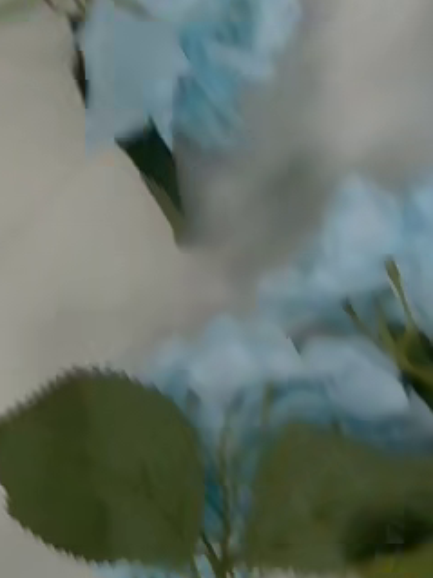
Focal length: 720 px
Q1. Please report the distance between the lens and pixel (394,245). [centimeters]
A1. Roughly 26.3 cm

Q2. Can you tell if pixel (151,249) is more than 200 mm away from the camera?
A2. Yes

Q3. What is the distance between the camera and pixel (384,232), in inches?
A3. Roughly 10.3 in

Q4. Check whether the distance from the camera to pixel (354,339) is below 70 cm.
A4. Yes

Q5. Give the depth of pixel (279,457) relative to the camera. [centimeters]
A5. Roughly 27.9 cm

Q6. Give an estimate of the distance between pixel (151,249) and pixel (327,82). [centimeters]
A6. Roughly 11.3 cm

